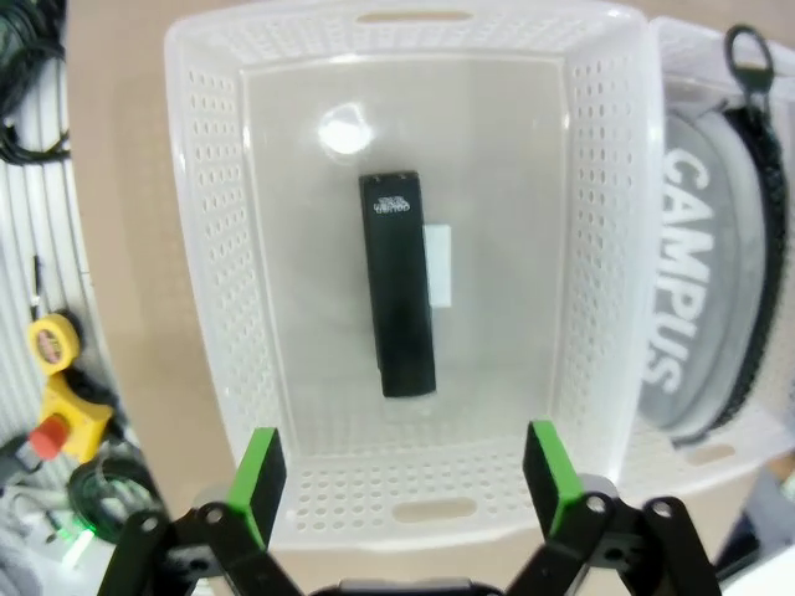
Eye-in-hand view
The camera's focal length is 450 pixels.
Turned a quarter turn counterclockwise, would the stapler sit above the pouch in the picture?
no
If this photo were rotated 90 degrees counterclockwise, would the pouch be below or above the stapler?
above
